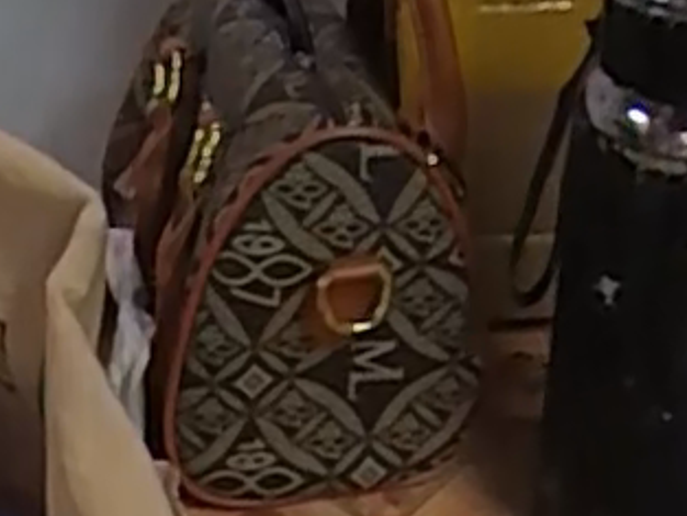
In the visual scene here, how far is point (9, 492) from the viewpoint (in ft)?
2.689

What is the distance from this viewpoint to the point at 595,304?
469 mm

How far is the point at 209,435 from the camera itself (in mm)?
536

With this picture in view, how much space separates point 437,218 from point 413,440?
3.73 inches

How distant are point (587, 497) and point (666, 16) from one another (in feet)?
0.606

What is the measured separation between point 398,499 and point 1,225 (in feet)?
0.742

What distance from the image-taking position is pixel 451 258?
20.62 inches

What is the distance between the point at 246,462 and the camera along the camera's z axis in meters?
0.544

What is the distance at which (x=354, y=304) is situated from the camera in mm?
516

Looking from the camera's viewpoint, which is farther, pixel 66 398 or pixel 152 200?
pixel 152 200

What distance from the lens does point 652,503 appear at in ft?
1.648

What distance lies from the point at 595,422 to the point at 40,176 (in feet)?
0.842

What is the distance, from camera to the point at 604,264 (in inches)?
18.09

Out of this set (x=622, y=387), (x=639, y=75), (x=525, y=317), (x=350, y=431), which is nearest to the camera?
(x=639, y=75)

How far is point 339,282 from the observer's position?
1.672 ft

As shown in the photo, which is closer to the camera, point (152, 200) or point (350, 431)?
point (350, 431)

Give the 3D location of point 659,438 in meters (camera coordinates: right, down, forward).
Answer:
(0.106, 0.060, 0.487)

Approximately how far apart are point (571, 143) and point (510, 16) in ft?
0.521

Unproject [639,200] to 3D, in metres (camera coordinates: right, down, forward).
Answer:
(0.092, -0.018, 0.442)

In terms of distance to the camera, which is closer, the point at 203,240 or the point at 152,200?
the point at 203,240

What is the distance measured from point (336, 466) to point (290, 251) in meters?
0.096

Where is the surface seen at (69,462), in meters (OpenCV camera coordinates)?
(-0.091, 0.068, 0.471)

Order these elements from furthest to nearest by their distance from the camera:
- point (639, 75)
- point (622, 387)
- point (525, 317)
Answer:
point (525, 317), point (622, 387), point (639, 75)
